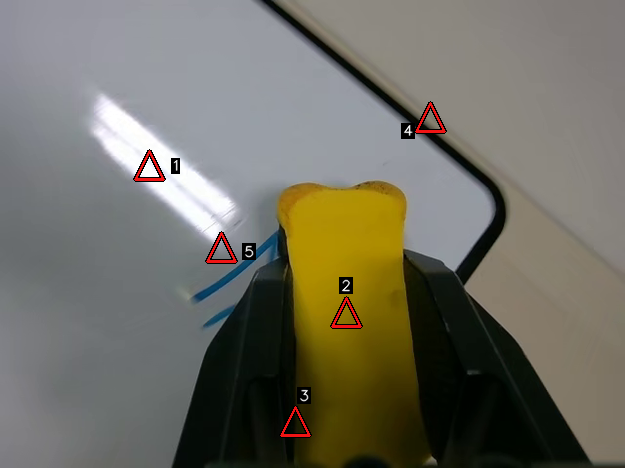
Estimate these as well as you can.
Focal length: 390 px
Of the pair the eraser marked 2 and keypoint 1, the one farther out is keypoint 1.
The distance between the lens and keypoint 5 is 125 mm.
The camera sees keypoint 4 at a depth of 141 mm.
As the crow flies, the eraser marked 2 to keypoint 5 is 55 mm.
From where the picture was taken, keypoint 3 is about 76 mm away.
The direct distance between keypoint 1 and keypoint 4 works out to 100 mm.
